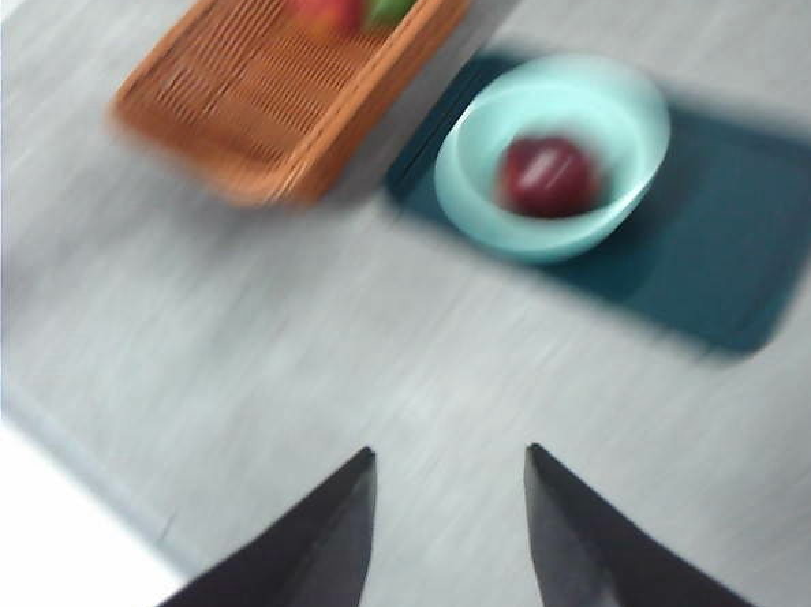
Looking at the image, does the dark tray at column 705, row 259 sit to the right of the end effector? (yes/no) Yes.
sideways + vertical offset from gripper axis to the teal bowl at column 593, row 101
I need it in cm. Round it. The sideways and vertical offset from the gripper's axis to the teal bowl at column 593, row 101 is 9 centimeters to the right and 6 centimeters up.
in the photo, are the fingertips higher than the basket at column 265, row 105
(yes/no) No.
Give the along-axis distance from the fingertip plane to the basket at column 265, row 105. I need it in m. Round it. For the fingertips to be even with the basket at column 265, row 105, the arm must advance 0.42 meters.
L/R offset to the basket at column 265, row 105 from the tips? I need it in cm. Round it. The lateral move that lines the hand up with the basket at column 265, row 105 is 15 centimeters to the left.
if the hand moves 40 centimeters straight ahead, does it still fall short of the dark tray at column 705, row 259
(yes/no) No.
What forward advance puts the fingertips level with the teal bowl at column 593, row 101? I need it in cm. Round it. The gripper's remaining advance to be level with the teal bowl at column 593, row 101 is 29 centimeters.
